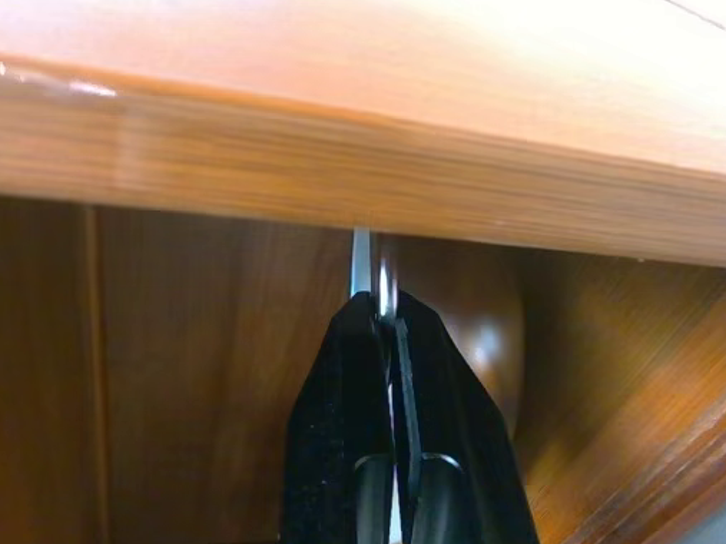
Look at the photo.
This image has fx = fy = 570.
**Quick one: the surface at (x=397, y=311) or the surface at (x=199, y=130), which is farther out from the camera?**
the surface at (x=397, y=311)

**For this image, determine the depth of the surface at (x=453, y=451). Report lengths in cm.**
about 6.9 centimeters

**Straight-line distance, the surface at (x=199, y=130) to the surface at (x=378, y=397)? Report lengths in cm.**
about 4.1 centimeters

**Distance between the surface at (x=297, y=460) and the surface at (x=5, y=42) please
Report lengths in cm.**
about 5.8 centimeters

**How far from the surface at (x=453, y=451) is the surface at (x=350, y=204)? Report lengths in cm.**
about 3.3 centimeters

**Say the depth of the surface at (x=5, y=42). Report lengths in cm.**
about 5.9 centimeters

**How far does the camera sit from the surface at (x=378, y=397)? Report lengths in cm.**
about 7.6 centimeters

